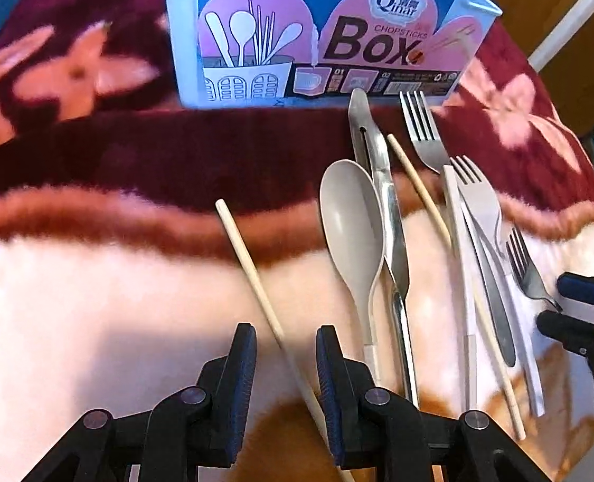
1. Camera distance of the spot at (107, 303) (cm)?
11.6 cm.
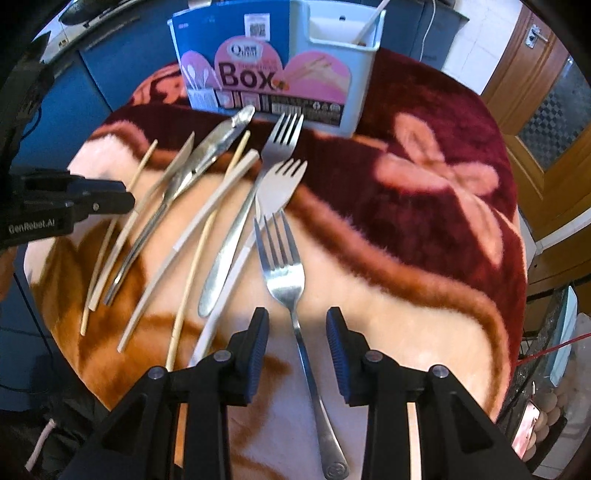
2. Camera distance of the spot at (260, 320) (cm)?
10.3 cm.
